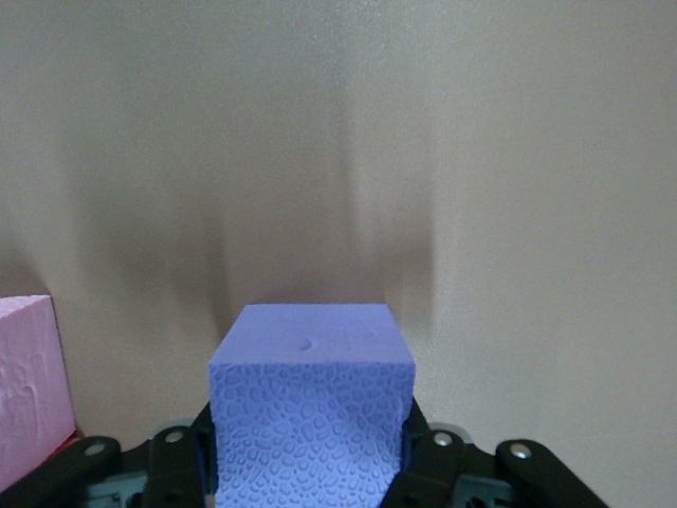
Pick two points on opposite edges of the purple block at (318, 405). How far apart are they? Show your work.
Real span ≈ 5.8 cm
Edges: (211, 405), (409, 405)
Span in pixels = 409 - 211 = 198 px
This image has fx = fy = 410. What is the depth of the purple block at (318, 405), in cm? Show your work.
Depth = focal length · real span / span in pixels = 410 · 5.8 / 198 = 12.0 cm
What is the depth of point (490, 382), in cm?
18.4
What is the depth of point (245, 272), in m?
0.171
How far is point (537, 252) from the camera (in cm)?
17.4
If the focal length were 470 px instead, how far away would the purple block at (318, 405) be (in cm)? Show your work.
Depth = focal length · real span / span in pixels = 470 · 5.8 / 198 = 13.8 cm
